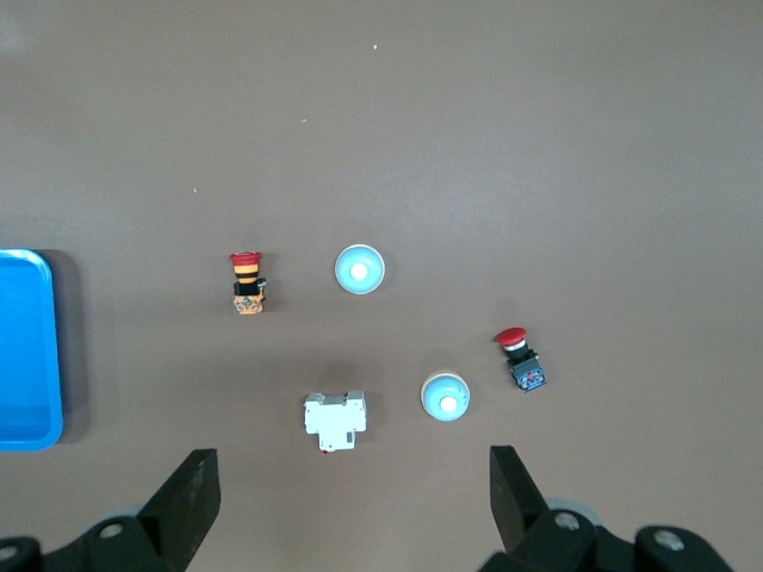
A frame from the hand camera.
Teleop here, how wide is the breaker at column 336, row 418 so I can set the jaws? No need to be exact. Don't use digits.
eighty millimetres
